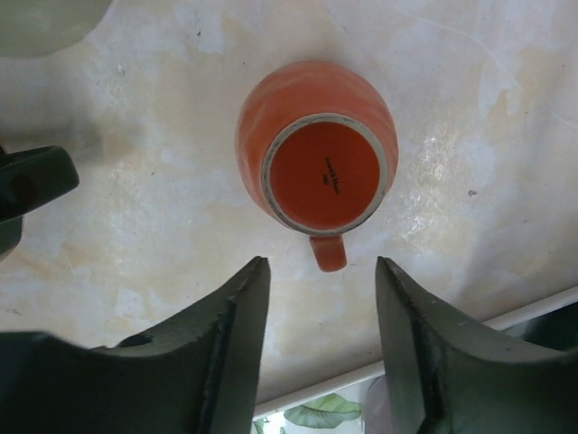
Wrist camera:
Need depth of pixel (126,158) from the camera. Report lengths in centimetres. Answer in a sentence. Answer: Pixel (126,158) sits about 17.0 cm away.
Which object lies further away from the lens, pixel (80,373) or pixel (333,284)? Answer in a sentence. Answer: I think pixel (333,284).
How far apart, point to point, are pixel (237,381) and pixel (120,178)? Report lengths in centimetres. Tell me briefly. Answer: Best guess: 11.5 cm.
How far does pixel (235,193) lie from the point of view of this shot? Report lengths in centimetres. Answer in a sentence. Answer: I'd say 17.6 cm.
